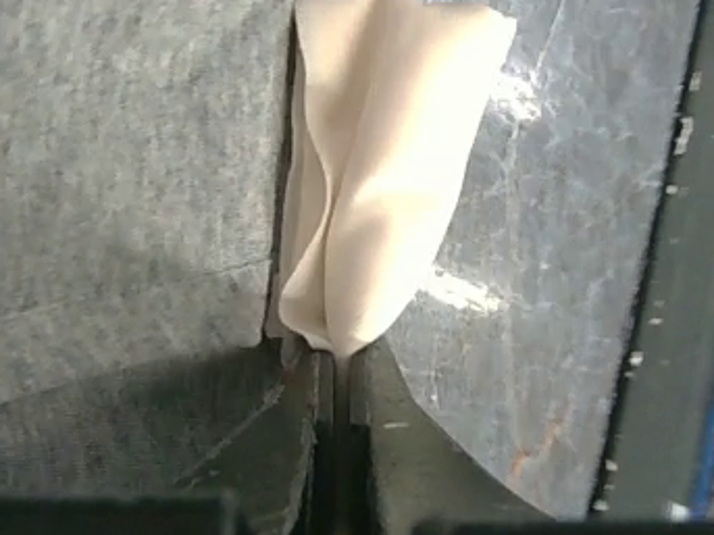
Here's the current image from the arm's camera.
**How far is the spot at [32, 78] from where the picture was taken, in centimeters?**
I'd say 12 cm.

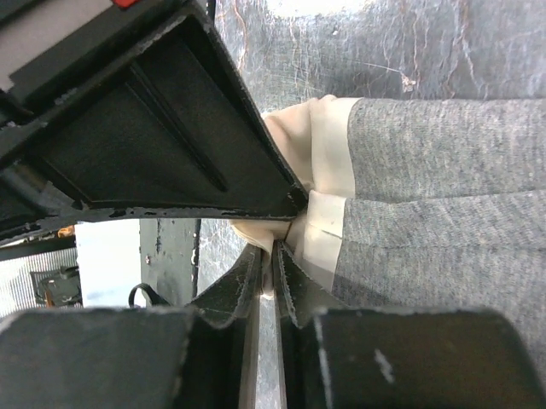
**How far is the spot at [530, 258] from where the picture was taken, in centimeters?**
I'd say 8 cm.

